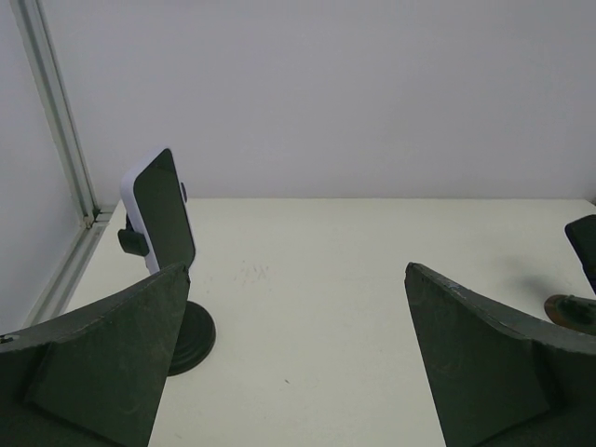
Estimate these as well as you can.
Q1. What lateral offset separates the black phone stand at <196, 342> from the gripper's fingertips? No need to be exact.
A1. Probably 13 cm to the left.

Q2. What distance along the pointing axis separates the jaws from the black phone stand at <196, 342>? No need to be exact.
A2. Estimated 10 cm.

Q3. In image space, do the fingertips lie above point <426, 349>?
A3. Yes.

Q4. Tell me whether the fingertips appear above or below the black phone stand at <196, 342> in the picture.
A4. The fingertips appear above the black phone stand at <196, 342> in the picture.

